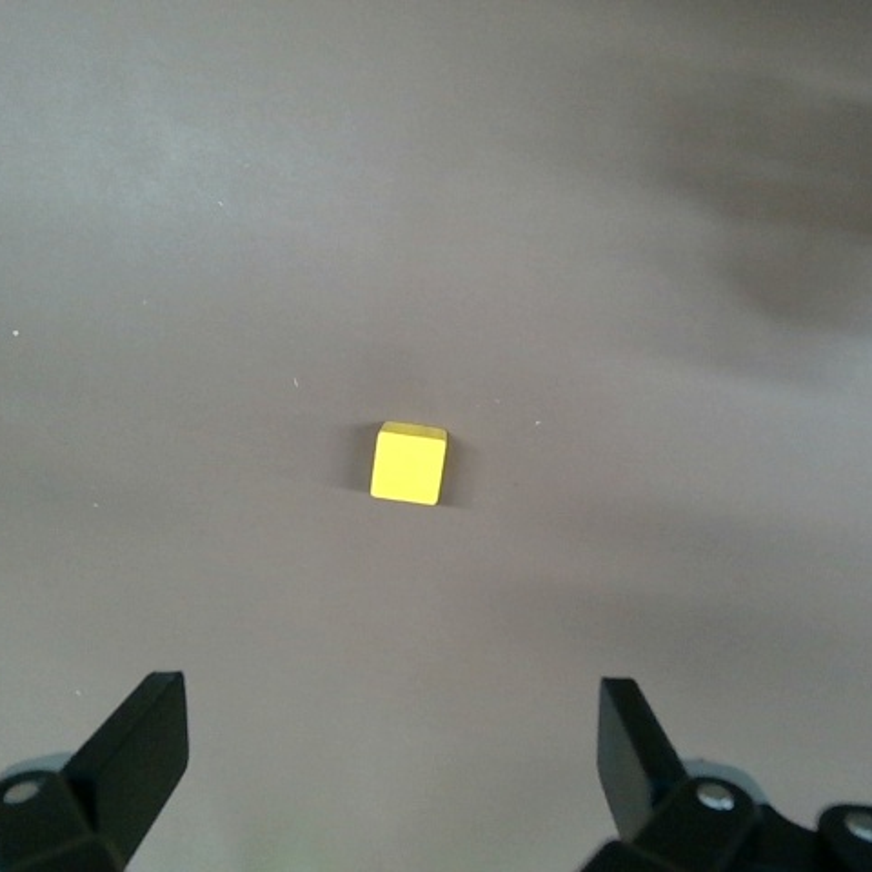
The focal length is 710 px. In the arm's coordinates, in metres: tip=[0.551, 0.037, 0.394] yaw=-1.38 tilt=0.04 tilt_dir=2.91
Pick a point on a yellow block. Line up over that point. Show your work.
Yellow block: pixel (411, 449)
Going straight down, the gripper lands at: (434, 446)
Offset right in the image ≈ -0.017 m
Offset up in the image ≈ -0.002 m
Image right, in the arm's axes = (cos(yaw), sin(yaw)) = (cos(-1.38), sin(-1.38)) = (0.190, -0.982)
Image up, in the arm's axes = (-sin(yaw), cos(yaw)) = (0.982, 0.190)
Move = offset right * image right + offset up * image up = -0.017 * (0.190, -0.982) + (-0.002) * (0.982, 0.190) = (-0.005, 0.016) m
New position = tip + move = (0.551, 0.037) + (-0.005, 0.016) = (0.546, 0.053) m
Length of the move = sqrt((-0.005)^2 + 0.016^2) = 0.017 m
Lined up before moving (within 0.02 m)? 0.017 < 0.02, so yes
